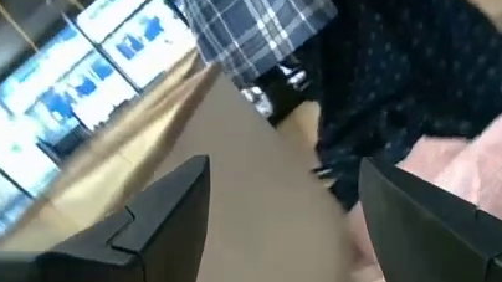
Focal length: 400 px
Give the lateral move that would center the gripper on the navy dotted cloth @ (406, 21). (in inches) right 5 in
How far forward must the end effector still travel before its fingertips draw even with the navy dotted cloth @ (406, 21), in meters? 0.27 m
